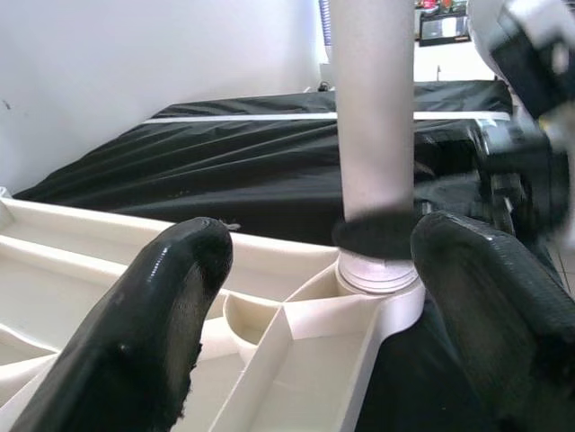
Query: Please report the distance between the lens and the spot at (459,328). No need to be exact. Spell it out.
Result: Seventy-seven millimetres
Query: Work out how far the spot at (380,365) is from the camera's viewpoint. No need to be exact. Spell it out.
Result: Two hundred four millimetres
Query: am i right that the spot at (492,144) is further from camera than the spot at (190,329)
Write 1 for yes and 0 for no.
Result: 1
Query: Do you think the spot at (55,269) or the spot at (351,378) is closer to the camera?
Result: The spot at (351,378)
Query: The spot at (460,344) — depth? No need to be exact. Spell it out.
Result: Seventy-seven millimetres
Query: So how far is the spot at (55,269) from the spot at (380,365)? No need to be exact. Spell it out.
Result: Three hundred seventeen millimetres
